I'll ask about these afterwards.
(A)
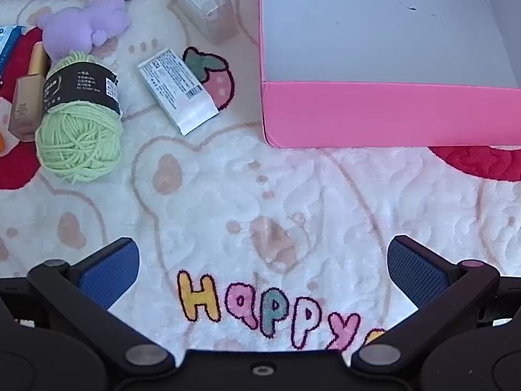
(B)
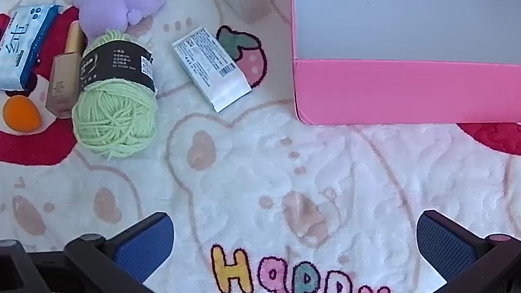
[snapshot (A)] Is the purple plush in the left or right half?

Left.

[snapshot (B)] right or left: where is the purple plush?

Left.

